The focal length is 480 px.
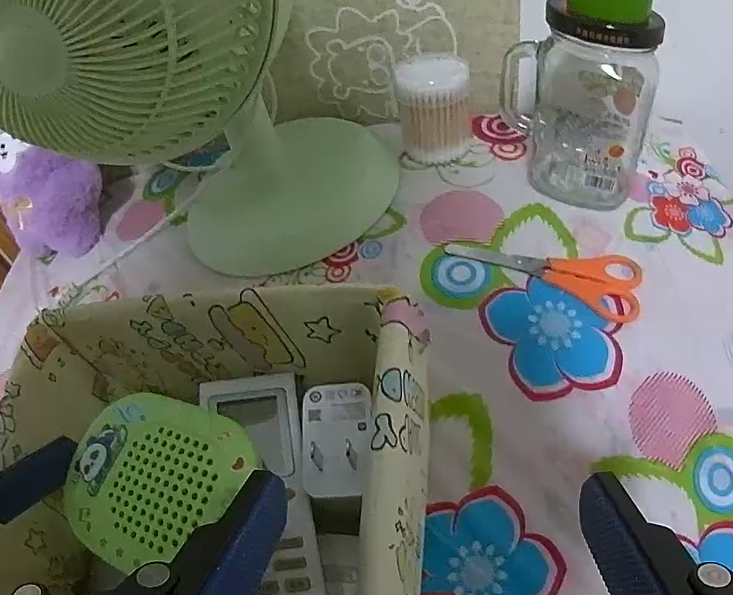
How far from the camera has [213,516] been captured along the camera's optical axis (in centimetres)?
14.6

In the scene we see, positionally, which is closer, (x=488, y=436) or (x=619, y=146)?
(x=488, y=436)

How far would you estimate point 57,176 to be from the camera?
13.90 inches

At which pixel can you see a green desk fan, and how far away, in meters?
(127, 35), 0.149 meters

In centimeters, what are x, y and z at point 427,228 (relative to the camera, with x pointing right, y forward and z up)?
(4.1, 32.1, 4.7)

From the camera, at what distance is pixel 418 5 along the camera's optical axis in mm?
335

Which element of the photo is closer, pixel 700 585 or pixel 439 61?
pixel 700 585

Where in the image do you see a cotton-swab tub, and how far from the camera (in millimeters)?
(432, 108), 326 millimeters

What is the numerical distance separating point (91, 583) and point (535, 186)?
39.0cm

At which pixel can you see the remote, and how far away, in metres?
(262,408), 0.194 metres

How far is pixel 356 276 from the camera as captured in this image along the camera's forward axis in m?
0.307

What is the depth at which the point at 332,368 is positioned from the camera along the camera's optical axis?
20.4 cm

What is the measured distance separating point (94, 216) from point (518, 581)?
449mm

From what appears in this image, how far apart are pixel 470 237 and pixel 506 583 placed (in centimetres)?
21.3

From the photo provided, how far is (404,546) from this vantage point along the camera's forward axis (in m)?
0.130

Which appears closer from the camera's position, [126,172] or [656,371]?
[656,371]

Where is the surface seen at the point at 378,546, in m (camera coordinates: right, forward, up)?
(0.002, 0.117, -0.067)

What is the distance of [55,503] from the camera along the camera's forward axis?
0.631ft

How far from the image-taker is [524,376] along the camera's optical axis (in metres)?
0.241

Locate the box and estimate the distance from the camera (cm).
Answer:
(393, 443), 13.6 cm

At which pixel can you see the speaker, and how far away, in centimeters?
[154,474], 16.0 centimeters

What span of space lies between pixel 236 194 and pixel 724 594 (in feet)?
1.195

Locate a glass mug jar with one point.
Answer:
[590, 119]
